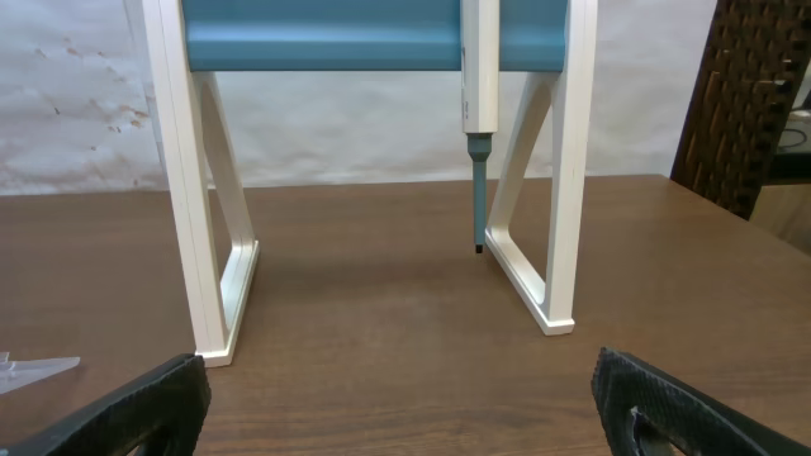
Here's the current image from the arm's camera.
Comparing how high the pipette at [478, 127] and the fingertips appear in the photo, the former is higher.
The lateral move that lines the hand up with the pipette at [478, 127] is 4.6 centimeters right.
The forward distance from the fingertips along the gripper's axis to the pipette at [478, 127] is 20.8 centimeters.
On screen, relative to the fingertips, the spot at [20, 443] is lower.
